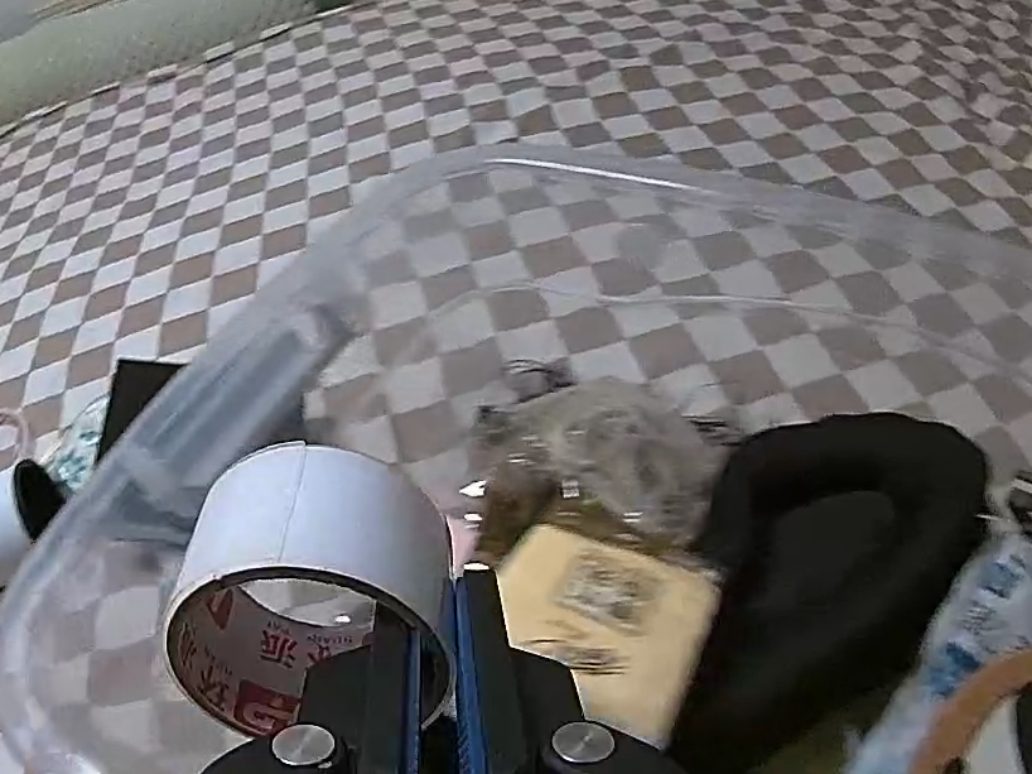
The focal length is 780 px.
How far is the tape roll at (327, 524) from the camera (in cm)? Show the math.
Actual size ≈ 4.1 cm
Edge pixels: (171, 593), (449, 583)
Size in pixels = sqrt((449 - 171)^2 + (593 - 583)^2) = 278 px
Depth = focal length * actual size / size in pixels = 780 * 4.1 / 278 = 11.5 cm
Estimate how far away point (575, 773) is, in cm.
7.1
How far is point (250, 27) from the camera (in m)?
0.950
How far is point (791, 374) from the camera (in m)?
0.435
